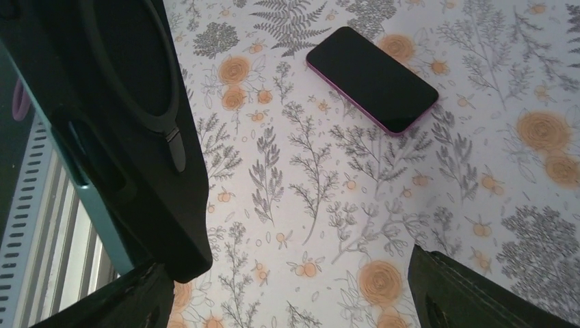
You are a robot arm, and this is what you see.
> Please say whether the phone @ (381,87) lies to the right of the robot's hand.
Yep
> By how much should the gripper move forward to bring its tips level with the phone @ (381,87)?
256 millimetres forward.
